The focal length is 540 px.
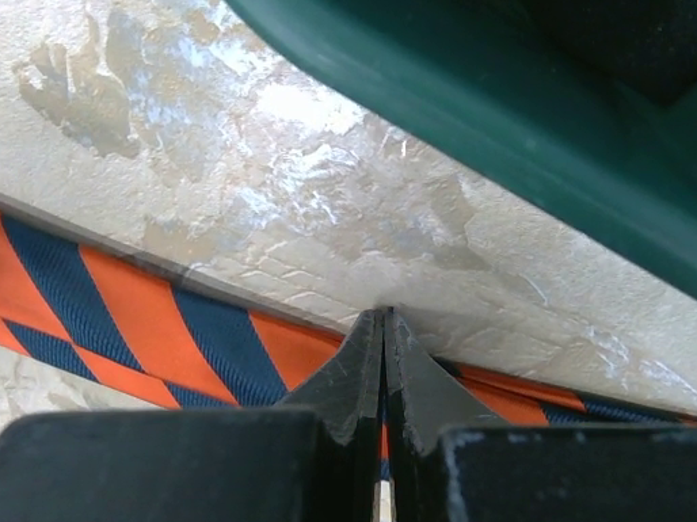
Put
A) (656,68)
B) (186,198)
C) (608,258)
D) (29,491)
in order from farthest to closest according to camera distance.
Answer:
1. (186,198)
2. (608,258)
3. (656,68)
4. (29,491)

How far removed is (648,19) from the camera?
0.101 metres

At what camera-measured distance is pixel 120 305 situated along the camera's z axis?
16.4 cm

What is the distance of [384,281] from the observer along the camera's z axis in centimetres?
14.6

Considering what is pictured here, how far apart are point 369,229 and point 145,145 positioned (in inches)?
2.55

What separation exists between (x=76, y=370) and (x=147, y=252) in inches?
2.19

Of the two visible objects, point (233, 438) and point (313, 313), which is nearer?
point (233, 438)

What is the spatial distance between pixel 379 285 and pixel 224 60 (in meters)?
0.069

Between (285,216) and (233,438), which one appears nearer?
(233,438)

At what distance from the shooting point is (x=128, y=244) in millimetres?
164

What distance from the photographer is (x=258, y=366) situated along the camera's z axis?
160 millimetres

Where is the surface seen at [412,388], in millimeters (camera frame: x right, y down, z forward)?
(11, 22, 91)

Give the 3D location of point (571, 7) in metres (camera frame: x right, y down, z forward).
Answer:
(0.045, -0.052, 0.104)

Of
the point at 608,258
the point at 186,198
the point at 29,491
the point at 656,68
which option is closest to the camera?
the point at 29,491

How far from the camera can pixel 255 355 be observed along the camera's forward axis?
15.9 cm

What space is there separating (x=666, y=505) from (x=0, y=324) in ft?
0.666

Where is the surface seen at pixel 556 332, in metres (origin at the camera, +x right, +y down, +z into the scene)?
(0.056, 0.019, 0.139)

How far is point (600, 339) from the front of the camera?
5.37 inches

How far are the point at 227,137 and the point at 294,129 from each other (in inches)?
0.75

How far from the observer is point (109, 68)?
0.141 meters

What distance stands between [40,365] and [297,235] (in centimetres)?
11.8

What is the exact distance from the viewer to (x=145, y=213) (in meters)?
0.158

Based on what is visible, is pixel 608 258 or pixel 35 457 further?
pixel 608 258
